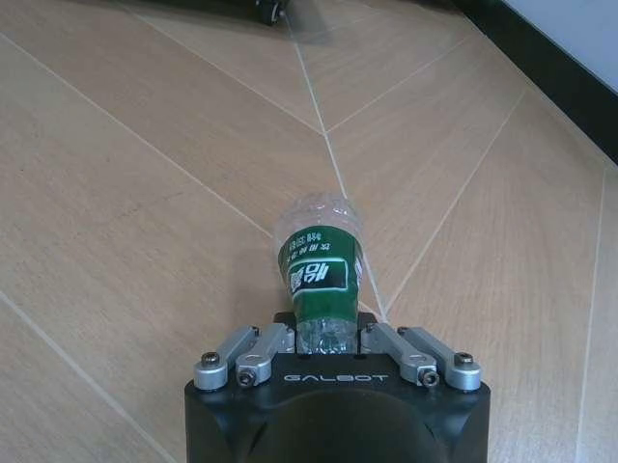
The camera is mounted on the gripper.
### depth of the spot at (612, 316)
The camera sees the spot at (612, 316) at a depth of 33.4cm.

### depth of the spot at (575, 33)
The camera sees the spot at (575, 33) at a depth of 59.0cm.

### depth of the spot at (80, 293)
The camera sees the spot at (80, 293) at a depth of 22.1cm.

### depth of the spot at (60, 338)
The camera sees the spot at (60, 338) at a depth of 20.4cm.

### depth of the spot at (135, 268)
The camera sees the spot at (135, 268) at a depth of 23.9cm.

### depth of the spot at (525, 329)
The camera sees the spot at (525, 329) at a depth of 29.4cm.

